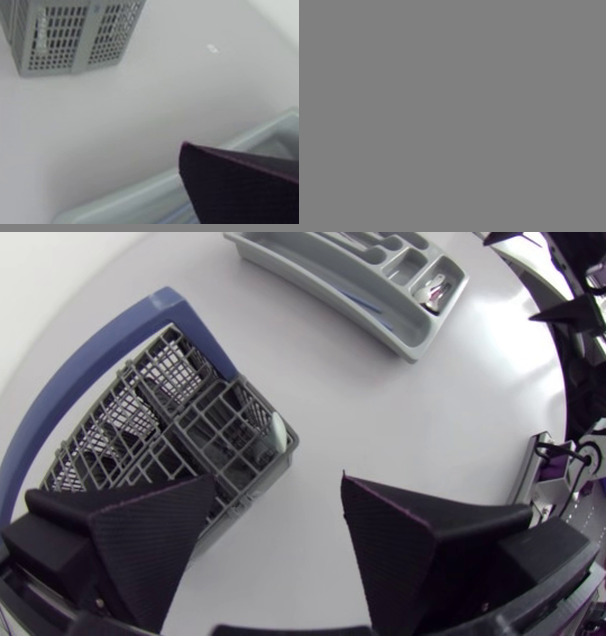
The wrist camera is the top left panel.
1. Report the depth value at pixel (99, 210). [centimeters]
Looks like 26.4 cm.
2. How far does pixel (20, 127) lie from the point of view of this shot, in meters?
Close to 0.326 m.
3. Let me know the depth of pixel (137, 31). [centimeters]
51.6 cm, roughly.
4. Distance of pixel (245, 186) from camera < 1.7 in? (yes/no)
No.
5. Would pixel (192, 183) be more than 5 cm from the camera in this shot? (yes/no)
Yes.
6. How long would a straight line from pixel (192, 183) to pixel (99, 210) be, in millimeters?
That's roughly 172 mm.
